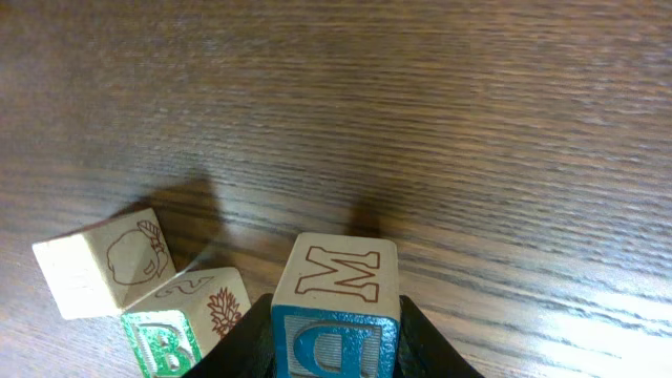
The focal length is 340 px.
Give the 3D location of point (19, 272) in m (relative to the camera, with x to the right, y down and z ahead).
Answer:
(-0.163, 0.044, 0.175)

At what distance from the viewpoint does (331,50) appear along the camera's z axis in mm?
104

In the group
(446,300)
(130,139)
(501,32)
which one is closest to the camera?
(501,32)

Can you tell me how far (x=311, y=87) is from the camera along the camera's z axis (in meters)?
0.11

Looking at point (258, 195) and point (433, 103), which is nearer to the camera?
point (433, 103)

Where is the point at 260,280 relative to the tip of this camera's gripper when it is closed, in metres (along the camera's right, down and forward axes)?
(-0.027, 0.001, 0.036)

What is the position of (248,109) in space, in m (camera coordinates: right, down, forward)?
(-0.029, -0.027, 0.116)

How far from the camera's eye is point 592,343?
3.93 inches

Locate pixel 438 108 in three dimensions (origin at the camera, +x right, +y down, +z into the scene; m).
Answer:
(0.031, -0.023, 0.099)

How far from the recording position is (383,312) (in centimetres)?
7.5

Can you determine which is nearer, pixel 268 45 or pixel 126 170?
pixel 268 45

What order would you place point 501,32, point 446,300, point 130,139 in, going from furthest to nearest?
point 130,139 > point 446,300 > point 501,32

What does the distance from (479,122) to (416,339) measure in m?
0.06

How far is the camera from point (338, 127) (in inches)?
4.26

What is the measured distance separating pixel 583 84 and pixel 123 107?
0.502 feet

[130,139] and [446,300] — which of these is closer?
[446,300]

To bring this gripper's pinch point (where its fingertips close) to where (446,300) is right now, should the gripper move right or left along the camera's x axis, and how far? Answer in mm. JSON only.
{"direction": "right", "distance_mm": 37}

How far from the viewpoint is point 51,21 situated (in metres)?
0.13

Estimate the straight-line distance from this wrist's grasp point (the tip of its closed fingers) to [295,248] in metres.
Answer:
0.02

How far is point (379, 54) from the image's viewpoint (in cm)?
10.0

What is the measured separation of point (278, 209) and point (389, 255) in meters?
0.05

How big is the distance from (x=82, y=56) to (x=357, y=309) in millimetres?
142

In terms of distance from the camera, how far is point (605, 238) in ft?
0.30

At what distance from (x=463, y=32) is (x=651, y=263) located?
8.0 cm

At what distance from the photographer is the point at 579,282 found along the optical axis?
0.319 feet

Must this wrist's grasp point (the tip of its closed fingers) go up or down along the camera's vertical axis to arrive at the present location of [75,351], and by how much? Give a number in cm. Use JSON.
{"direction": "down", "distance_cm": 5.1}

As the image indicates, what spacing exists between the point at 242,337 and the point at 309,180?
0.06 m
